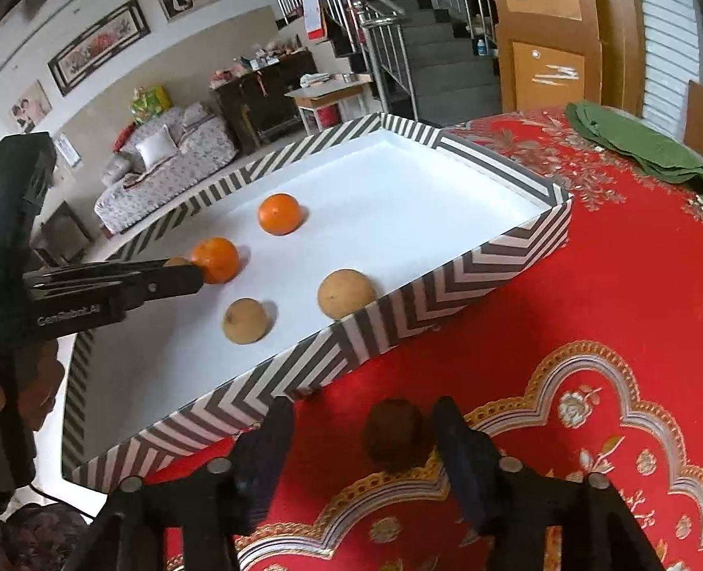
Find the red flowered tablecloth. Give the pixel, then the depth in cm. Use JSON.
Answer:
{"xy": [609, 294], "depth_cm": 13.1}

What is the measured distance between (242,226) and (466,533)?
264 mm

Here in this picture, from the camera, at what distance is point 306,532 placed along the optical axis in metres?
0.096

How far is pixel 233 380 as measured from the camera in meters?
0.108

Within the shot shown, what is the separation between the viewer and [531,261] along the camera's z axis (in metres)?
0.151

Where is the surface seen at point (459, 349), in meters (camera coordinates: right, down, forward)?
(0.050, 0.029, 0.137)

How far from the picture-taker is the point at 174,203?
2.658 metres

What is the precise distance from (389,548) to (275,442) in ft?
0.202

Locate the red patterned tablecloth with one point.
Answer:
(635, 289)

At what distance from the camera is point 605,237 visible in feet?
0.522

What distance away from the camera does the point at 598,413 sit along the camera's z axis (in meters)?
0.096

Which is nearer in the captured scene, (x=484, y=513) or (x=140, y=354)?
(x=484, y=513)

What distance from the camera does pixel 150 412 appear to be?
0.492ft

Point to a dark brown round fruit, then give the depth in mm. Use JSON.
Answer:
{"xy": [396, 434], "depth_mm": 106}

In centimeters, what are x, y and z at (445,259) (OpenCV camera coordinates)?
(5.3, -1.5, 17.3)

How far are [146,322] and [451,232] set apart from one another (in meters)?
0.234

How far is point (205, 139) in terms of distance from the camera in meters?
2.623

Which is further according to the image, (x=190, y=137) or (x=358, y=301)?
(x=190, y=137)

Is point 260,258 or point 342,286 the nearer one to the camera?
point 342,286

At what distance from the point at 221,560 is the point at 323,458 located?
0.082 m
